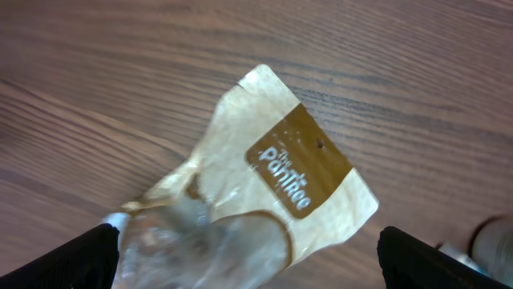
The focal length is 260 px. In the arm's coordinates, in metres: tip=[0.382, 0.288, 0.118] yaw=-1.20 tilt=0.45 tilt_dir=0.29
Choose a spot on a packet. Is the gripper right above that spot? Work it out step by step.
Packet: pixel (266, 199)
Where the gripper would land: (248, 187)
Offset right in the picture ≈ 0.015 m
Offset up in the picture ≈ -0.011 m
Picture right, in the arm's axes = (cos(yaw), sin(yaw)) = (cos(-1.20), sin(-1.20)) = (0.362, -0.932)
Picture up, in the arm's axes = (-sin(yaw), cos(yaw)) = (0.932, 0.362)
Move = offset right × picture right + offset up × picture up = 0.015 × (0.362, -0.932) + (-0.011) × (0.932, 0.362) = (-0.005, -0.018) m
New position = tip + move = (0.382, 0.288) + (-0.005, -0.018) = (0.377, 0.270) m
Distance to move = √((-0.005)² + (-0.018)²) = 0.019 m
Lined up (within 0.02 m)? 0.019 < 0.02, so yes
